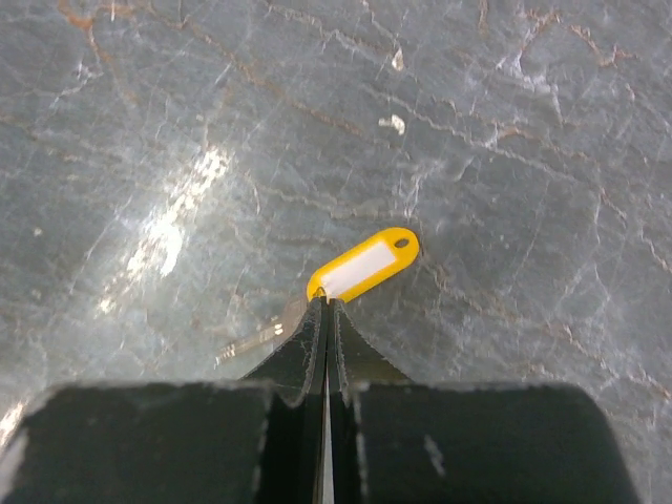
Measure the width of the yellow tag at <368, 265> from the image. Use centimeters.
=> About 2 cm, judging by the image.
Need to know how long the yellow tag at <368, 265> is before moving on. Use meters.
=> About 0.05 m, I think.
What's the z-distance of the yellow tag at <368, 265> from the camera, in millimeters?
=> I'd estimate 166 mm.
